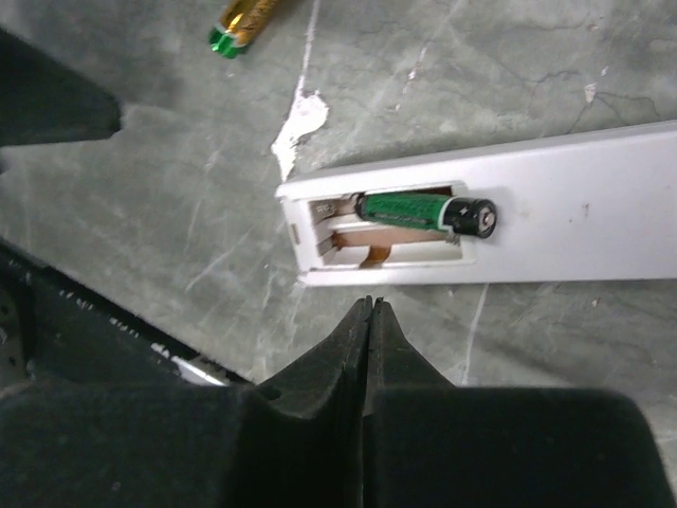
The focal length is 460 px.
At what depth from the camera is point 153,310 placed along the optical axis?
234 mm

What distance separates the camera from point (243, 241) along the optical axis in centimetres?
18.9

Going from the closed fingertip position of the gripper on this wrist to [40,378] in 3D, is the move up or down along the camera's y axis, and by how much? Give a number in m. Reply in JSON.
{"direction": "down", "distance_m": 0.059}

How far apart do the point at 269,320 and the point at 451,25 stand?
13.3cm

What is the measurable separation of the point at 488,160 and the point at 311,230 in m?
0.060

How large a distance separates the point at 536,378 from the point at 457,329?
3.1cm

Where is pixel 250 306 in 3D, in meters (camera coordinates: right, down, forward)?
(-0.037, 0.022, 0.202)

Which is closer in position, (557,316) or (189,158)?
(557,316)

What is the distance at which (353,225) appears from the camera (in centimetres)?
14.6

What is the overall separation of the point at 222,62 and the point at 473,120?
0.090 metres

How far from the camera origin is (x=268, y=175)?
17.1cm

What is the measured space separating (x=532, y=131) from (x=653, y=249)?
0.146 feet

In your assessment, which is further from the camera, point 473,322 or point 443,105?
point 473,322

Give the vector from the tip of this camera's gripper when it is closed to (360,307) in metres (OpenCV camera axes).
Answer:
(-0.005, -0.002, -0.013)

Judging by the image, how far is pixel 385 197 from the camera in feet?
0.421

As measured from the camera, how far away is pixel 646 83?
106mm

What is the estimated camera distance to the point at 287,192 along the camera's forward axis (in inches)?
5.66

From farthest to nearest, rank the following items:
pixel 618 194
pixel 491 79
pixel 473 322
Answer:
pixel 473 322
pixel 491 79
pixel 618 194

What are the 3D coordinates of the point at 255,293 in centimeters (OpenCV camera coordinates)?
(-3.4, 1.7, 19.7)

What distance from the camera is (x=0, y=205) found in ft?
0.855

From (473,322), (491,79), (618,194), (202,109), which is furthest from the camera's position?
(202,109)

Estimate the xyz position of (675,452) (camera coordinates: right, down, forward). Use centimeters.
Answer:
(10.9, 6.4, 13.6)

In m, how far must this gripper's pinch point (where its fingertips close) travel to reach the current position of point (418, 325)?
0.025

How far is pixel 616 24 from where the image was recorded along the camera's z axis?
0.105 meters

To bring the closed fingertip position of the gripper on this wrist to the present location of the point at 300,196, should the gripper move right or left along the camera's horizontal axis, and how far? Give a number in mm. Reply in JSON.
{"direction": "left", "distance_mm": 22}

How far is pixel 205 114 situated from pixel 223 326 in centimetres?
9.3

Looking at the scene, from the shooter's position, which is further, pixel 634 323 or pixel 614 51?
pixel 634 323
